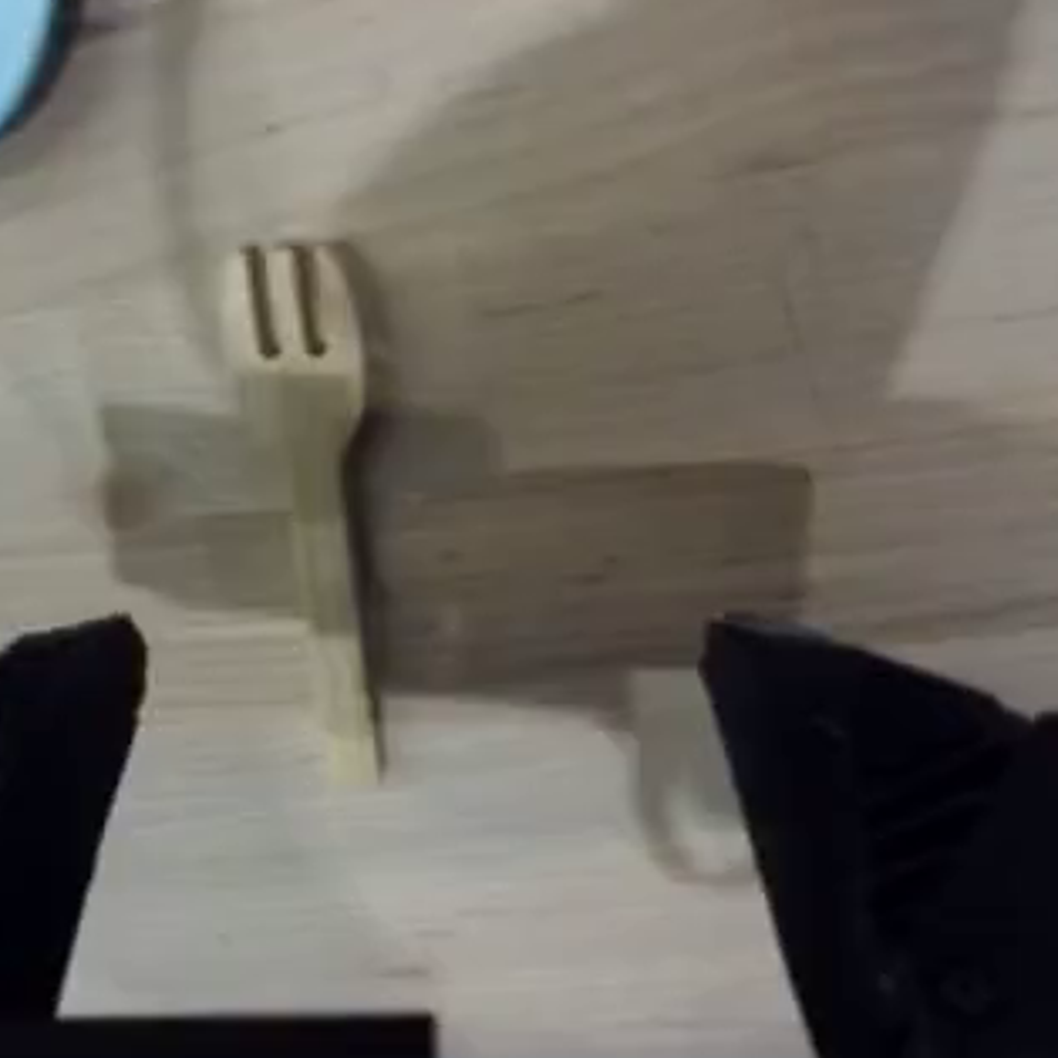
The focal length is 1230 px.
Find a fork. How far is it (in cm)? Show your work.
Pixel: (308, 483)
Edge pixels: (275, 245), (380, 716)
Apparent span = sqrt((380 - 275)^2 + (716 - 245)^2) = 483 px
Real span: about 9.8 cm
Distance = focal length * real span / apparent span = 1230 * 9.8 / 483 = 25.0 cm
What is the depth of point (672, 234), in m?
0.206
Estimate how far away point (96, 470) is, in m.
0.245
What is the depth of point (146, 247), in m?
0.223
